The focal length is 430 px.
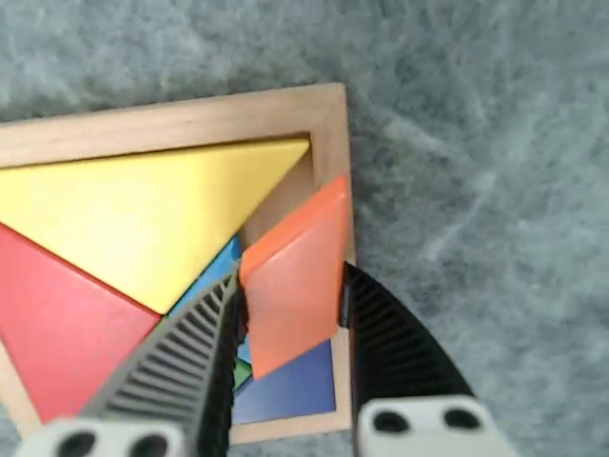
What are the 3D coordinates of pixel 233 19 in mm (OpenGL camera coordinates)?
(-16, 51, -108)

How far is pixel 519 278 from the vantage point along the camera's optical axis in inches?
5.37

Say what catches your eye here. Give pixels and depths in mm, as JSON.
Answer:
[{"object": "yellow triangle", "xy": [152, 209], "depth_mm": 122}, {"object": "square wooden tray", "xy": [331, 143], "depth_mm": 114}]

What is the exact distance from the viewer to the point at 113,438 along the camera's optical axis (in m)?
0.070

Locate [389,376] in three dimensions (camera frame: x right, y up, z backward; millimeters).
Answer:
(18, -28, -81)

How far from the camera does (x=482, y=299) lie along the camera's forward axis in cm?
14.1

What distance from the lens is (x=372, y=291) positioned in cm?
10.9

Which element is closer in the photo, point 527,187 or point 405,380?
point 405,380

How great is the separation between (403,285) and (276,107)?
0.230 ft

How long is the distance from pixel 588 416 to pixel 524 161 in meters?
0.110

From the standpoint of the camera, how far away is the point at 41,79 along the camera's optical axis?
0.117 meters

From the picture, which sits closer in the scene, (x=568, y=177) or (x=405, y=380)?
(x=405, y=380)

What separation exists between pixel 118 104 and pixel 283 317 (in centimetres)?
7.3

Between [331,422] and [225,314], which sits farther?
[331,422]

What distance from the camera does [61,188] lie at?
4.76 inches

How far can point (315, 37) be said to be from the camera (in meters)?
0.109

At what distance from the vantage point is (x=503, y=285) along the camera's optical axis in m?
0.138

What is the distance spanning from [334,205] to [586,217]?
8.1 cm
